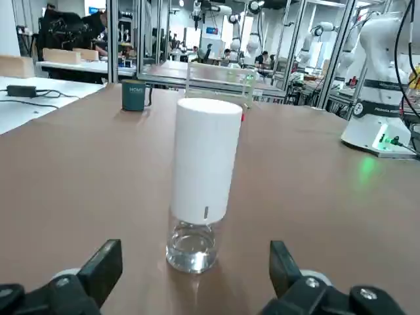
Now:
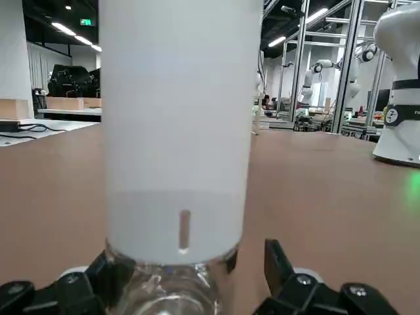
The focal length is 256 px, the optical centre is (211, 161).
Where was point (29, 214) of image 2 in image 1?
[92, 185]
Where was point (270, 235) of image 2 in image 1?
[245, 205]
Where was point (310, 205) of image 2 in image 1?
[276, 184]
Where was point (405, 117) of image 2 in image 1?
[368, 111]
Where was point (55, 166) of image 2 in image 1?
[89, 142]
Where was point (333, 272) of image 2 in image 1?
[276, 228]
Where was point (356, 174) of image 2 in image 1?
[318, 158]
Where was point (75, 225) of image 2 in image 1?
[125, 194]
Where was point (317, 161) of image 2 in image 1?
[294, 142]
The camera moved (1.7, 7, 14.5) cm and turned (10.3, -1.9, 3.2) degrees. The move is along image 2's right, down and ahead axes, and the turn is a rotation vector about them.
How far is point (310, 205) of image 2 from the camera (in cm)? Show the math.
Same point in image 1: (276, 184)
Lens distortion: small
Without the rotation = (276, 184) rotated by (-10.3, 1.9, -3.2) degrees = (290, 228)
Parallax in y = 228 − 205 = 23 px
Pixels from centre = 228 − 161 = 67 px
Depth = (focal length × move down − pixels from centre × move ahead) ÷ parallax = (256 × 7 − 67 × 14.5) ÷ 23 = (1792 − 971.5) ÷ 23 = 820.5 ÷ 23 = 35.7 cm
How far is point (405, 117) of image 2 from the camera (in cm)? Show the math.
Same point in image 1: (368, 111)
Lens distortion: small
Without the rotation = (368, 111) rotated by (-10.3, 1.9, -3.2) degrees = (375, 148)
Parallax in y = 148 − 117 = 31 px
Pixels from centre = 148 − 161 = -13 px
Depth = (focal length × move down − pixels from centre × move ahead) ÷ parallax = (256 × 7 − (-13) × 14.5) ÷ 31 = (1792 − (-188.5)) ÷ 31 = 1980.5 ÷ 31 = 63.9 cm
